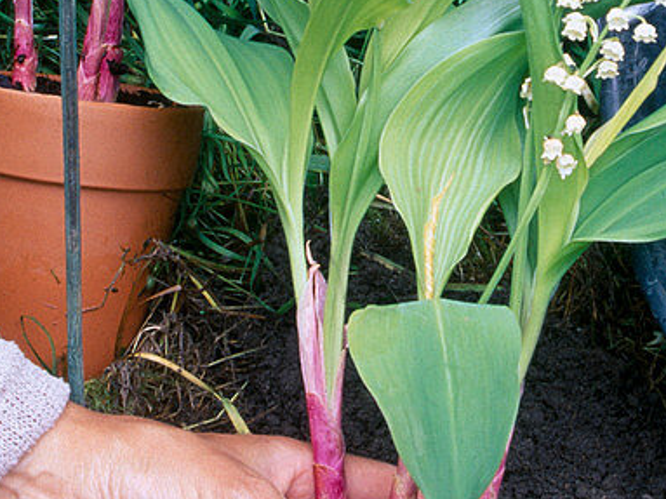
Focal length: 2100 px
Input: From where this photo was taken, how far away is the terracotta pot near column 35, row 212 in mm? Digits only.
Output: 966
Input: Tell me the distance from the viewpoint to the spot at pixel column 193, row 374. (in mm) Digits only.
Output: 1002
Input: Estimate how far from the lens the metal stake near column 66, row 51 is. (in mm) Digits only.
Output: 872
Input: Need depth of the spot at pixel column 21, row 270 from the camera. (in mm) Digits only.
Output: 980
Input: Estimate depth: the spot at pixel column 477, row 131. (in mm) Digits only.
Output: 889
